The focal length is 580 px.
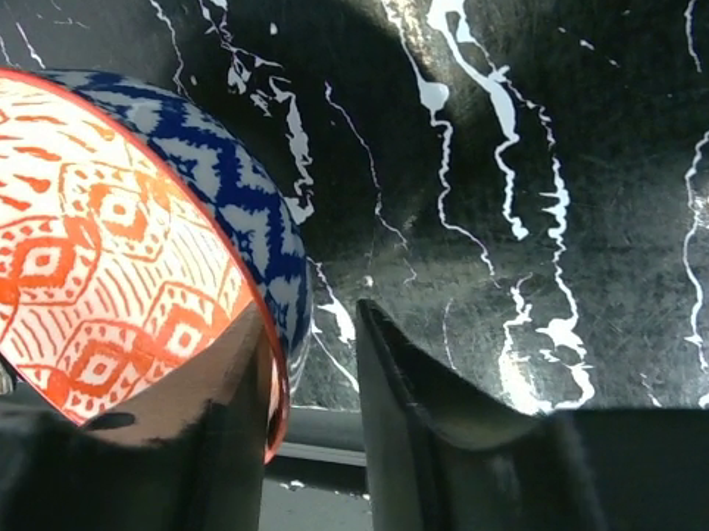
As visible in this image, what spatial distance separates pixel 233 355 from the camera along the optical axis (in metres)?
0.10

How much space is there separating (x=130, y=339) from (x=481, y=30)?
0.14 m

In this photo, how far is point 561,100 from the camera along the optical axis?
4.77 inches

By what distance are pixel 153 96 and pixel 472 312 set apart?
0.324ft

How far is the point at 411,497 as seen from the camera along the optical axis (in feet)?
0.23

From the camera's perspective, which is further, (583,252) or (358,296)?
(358,296)

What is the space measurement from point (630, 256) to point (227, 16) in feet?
0.37

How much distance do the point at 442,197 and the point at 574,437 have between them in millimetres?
114

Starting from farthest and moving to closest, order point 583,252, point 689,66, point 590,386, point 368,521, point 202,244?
point 368,521 → point 202,244 → point 590,386 → point 583,252 → point 689,66

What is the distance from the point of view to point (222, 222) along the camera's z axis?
10.3 cm

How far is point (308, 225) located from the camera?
0.17 meters

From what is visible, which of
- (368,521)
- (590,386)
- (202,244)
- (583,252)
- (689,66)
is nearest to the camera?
(689,66)

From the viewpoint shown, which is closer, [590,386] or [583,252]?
[583,252]

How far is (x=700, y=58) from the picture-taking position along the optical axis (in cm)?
10.7

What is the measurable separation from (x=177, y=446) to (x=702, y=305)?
122 millimetres

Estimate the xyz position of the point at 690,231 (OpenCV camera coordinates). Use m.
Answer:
(0.071, -0.007, 0.125)

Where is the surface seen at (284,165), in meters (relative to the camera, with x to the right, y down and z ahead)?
(-0.020, -0.028, 0.160)

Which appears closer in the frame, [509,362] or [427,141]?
[427,141]

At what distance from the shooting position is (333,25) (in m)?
0.13

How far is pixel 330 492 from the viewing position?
0.781 ft

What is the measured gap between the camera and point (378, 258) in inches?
6.46

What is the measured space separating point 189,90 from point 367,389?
0.320ft

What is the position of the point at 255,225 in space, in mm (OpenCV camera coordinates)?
(-20, -8, 112)
